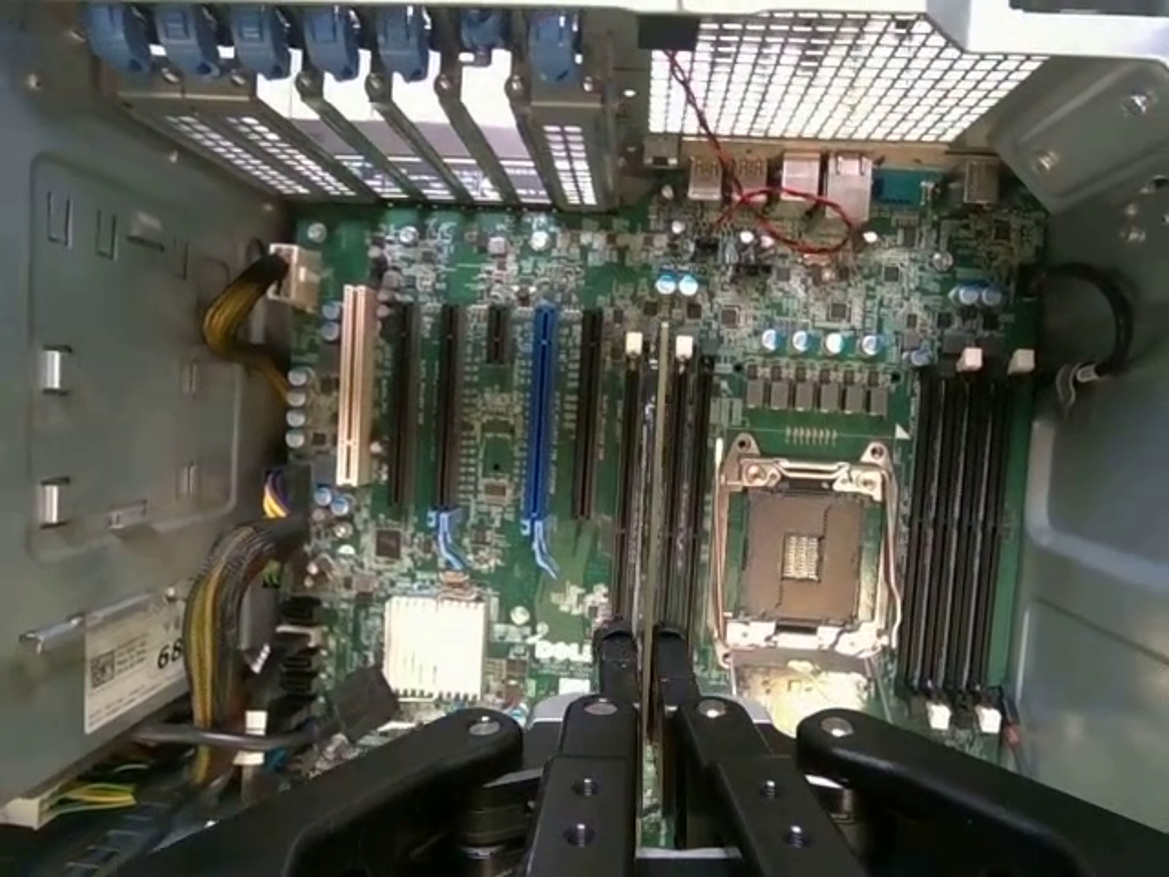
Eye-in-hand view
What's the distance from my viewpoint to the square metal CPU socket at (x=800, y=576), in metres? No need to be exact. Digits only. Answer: 0.31
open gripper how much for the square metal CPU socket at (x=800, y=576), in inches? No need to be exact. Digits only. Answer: 2
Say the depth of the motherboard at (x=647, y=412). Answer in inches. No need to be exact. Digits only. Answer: 12
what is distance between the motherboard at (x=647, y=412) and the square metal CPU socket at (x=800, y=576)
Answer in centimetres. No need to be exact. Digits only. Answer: 10
